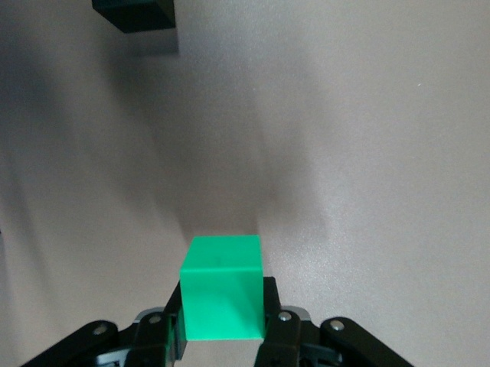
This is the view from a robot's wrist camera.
> Suppose a half-photo thumbnail must include the black cube at (133, 15). Which half, left or right, should it show?
Left
> Suppose someone mistakenly exchanged the positions of the black cube at (133, 15) and the green cube at (222, 273). Would the black cube at (133, 15) end up on the left or right of the green cube at (222, 273) from this camera's view?
Right
> Plotting raw top-origin pixel (x, y) centers on a standard y-up chart, which point sits nearer the chart's top, the green cube at (222, 273) or the black cube at (133, 15)?
The green cube
